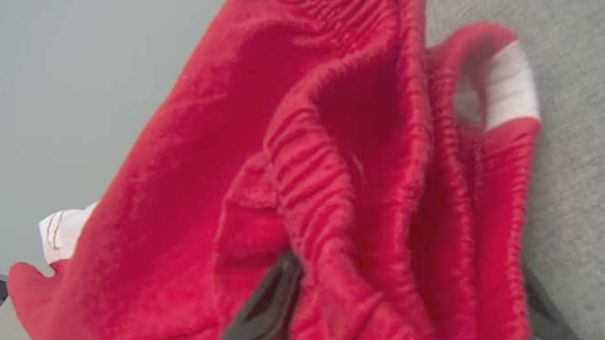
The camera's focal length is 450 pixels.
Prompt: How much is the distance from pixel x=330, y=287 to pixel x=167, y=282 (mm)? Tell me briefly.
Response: Roughly 88 millimetres in a straight line.

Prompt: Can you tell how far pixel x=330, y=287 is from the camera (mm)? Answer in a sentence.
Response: The camera is 75 millimetres from pixel x=330, y=287.

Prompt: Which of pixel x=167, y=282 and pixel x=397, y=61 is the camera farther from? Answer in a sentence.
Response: Pixel x=167, y=282 is further away.

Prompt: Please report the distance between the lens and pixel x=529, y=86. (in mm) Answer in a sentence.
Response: Pixel x=529, y=86 sits about 95 millimetres away.

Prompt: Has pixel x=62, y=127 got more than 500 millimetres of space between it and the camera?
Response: Yes.

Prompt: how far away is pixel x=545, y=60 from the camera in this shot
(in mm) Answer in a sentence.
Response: It's roughly 104 millimetres from the lens.

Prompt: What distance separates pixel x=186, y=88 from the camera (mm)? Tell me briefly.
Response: Somewhere near 123 millimetres.

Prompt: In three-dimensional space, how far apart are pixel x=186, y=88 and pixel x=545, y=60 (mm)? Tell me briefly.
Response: About 90 millimetres, straight-line.

